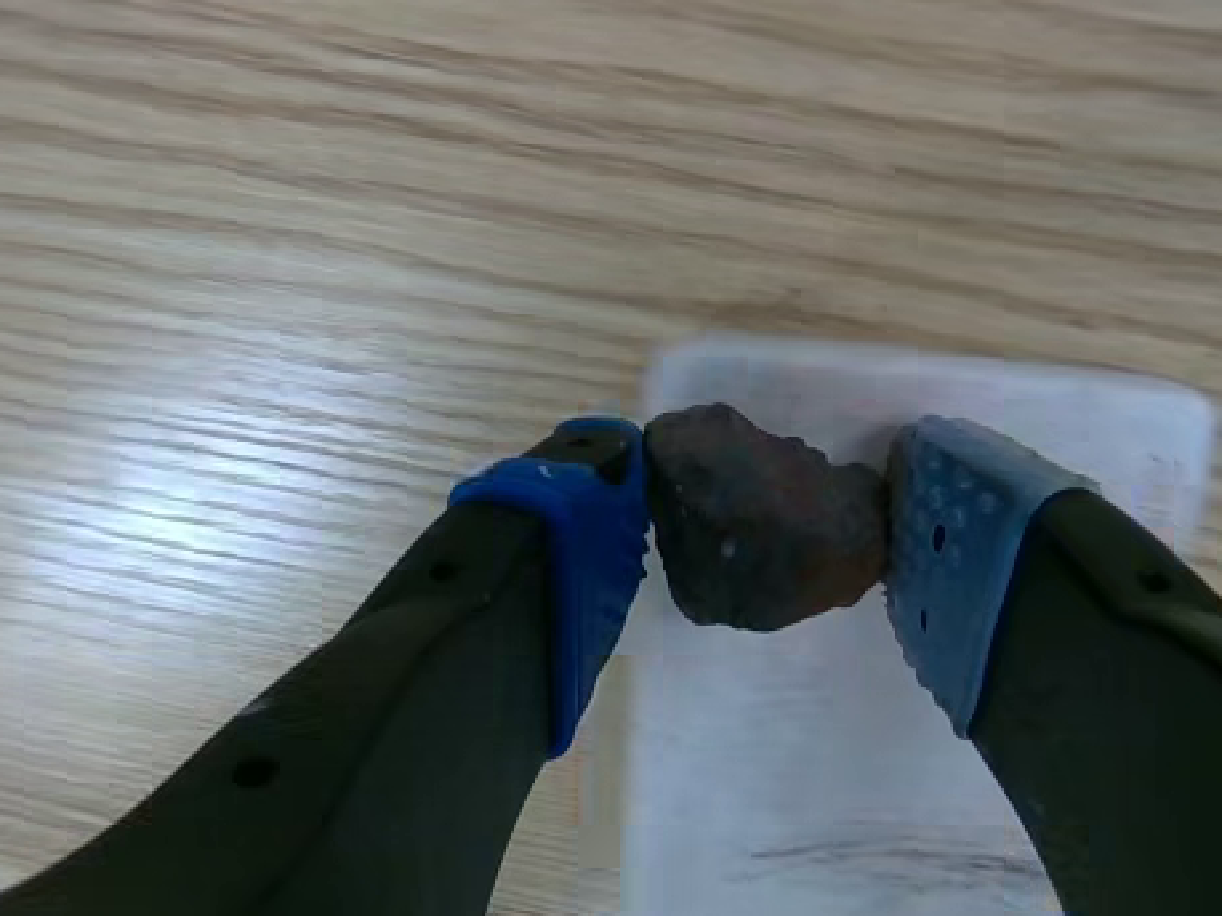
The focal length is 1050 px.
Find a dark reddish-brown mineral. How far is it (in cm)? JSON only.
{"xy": [773, 533], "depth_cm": 12.7}
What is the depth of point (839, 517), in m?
0.130
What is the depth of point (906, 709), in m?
0.125
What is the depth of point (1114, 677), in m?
0.093
